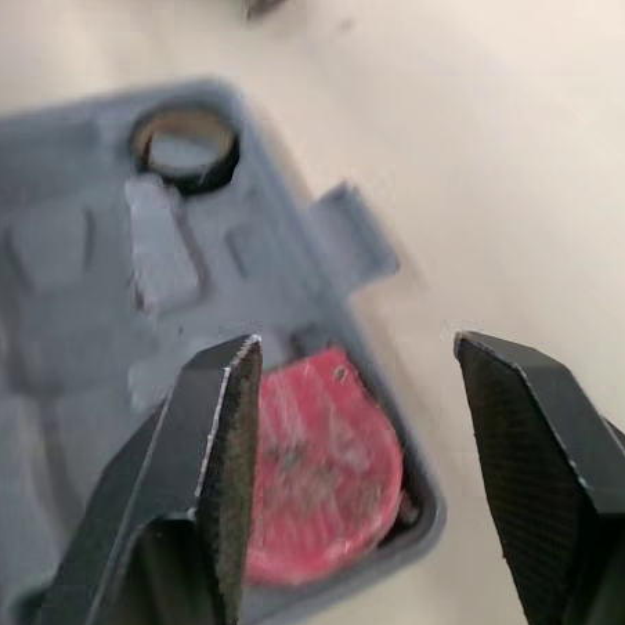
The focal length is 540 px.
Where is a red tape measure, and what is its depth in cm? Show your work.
Location: (314, 465)
Endpoints: (319, 579), (339, 350)
Size in the image = √((339 − 319)² + (579 − 350)²) = 230 px
Physical size ≈ 6.4 cm
Depth = focal length × physical size ÷ size in the image = 540 × 6.4 ÷ 230 = 15.0 cm
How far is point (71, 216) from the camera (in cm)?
20.2
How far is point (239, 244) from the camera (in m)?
0.20
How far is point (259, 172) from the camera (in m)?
0.21
